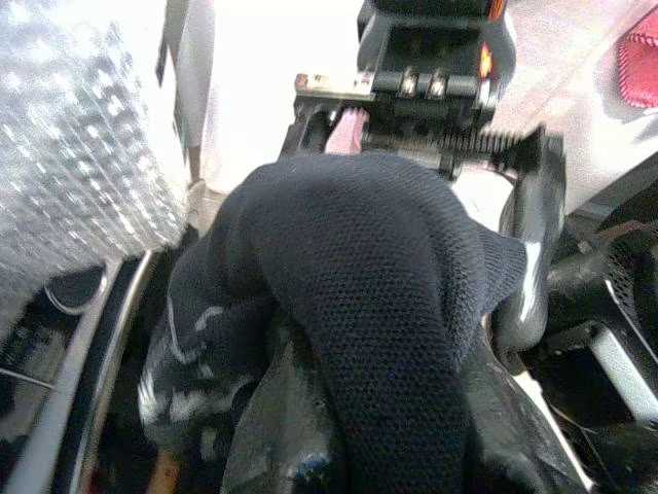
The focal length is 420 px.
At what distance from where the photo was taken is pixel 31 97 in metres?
0.112

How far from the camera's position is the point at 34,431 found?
25.4 cm

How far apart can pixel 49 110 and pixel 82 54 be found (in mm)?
19

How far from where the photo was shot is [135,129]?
0.151m

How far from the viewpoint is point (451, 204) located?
7.0 cm

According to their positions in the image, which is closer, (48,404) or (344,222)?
(344,222)

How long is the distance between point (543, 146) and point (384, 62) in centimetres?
6.5

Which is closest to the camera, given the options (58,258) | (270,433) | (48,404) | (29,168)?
(270,433)

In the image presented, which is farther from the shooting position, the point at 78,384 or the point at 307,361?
the point at 78,384

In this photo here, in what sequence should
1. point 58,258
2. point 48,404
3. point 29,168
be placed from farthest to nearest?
point 48,404 → point 58,258 → point 29,168

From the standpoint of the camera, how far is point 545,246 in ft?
0.429

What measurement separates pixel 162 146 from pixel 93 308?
0.558ft

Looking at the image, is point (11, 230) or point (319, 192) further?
point (11, 230)

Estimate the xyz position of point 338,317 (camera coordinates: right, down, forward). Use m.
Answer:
(0.001, 0.010, 0.061)

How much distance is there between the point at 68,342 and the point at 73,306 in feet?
0.080

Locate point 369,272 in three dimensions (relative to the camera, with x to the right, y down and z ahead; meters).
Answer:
(0.005, 0.004, 0.062)

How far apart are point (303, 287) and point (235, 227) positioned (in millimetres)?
31

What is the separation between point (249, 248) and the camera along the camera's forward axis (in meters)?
0.081

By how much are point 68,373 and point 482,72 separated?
0.299 metres

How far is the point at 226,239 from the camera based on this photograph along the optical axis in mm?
96

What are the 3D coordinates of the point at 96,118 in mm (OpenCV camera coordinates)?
(-77, -41, 135)

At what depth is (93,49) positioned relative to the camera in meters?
0.121

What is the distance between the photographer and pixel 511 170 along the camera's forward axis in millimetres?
156
